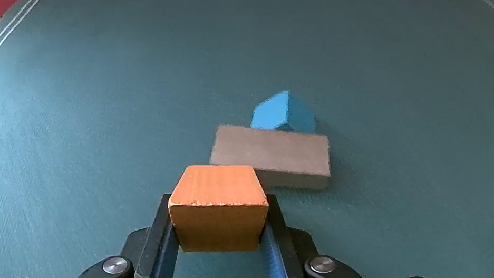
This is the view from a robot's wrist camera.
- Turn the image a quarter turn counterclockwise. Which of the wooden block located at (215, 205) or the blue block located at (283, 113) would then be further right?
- the wooden block
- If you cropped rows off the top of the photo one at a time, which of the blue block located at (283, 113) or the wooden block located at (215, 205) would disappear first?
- the blue block
